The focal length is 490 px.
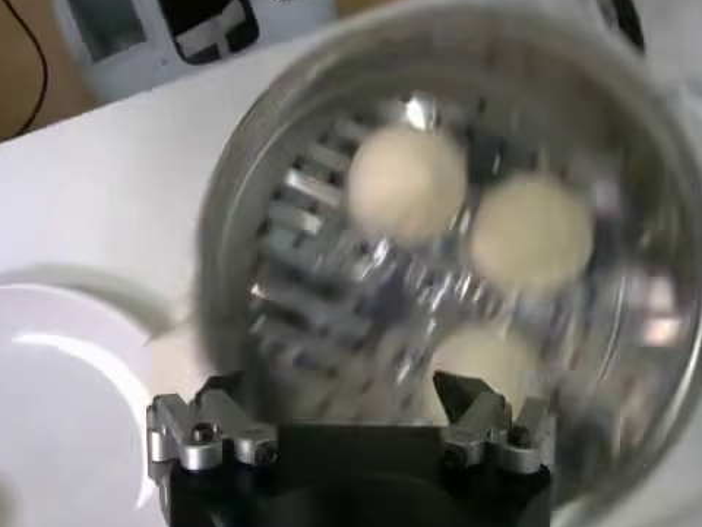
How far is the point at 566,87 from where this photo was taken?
0.321m

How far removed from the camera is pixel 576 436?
322 millimetres

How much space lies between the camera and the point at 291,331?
32.6 centimetres

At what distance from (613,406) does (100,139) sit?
1.551 feet

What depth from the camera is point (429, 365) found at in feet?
1.113

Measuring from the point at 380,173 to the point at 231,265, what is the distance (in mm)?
111

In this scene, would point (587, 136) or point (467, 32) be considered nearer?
point (467, 32)

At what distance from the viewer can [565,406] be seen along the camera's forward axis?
0.343 metres

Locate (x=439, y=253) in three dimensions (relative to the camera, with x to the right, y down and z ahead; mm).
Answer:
(60, -6, 337)

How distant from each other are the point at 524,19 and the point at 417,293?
175 mm

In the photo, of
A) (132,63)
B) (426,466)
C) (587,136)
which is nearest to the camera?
(426,466)

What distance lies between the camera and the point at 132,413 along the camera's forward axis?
435 millimetres

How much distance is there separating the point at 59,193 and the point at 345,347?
31.3cm

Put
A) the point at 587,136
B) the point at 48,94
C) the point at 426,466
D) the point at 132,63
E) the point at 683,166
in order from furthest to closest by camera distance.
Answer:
the point at 48,94
the point at 132,63
the point at 587,136
the point at 683,166
the point at 426,466

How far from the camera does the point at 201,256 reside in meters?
0.245

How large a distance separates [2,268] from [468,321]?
41.3cm

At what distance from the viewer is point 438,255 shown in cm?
33.7

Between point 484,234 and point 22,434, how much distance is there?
43.5 cm

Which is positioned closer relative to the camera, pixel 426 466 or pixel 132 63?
pixel 426 466

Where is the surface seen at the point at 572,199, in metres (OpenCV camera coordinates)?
(0.143, -0.041, 0.324)

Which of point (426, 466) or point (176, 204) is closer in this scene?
point (426, 466)

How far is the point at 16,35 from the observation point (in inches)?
45.22

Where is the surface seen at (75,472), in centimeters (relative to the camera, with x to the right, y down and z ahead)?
(-25.5, 19.2, 42.7)
